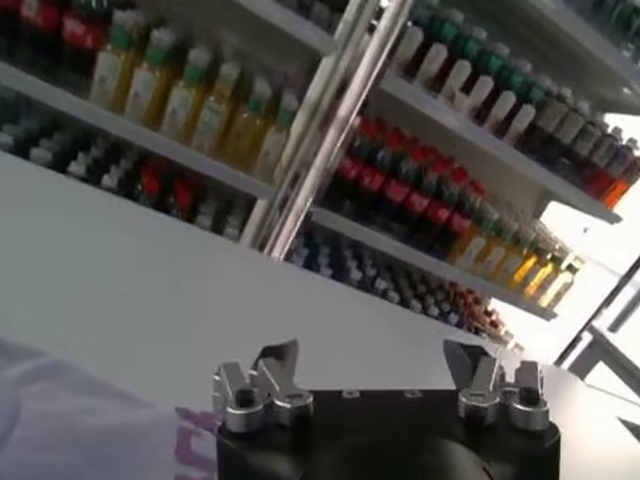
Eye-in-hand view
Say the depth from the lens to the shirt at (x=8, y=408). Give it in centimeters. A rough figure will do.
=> 25 cm
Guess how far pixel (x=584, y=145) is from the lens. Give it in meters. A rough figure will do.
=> 1.14 m
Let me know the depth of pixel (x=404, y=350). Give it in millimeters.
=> 521 mm
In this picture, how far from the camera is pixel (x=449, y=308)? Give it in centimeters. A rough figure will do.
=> 129 cm
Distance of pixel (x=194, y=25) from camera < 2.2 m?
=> Yes
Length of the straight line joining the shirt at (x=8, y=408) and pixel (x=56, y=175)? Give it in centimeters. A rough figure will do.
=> 31 cm
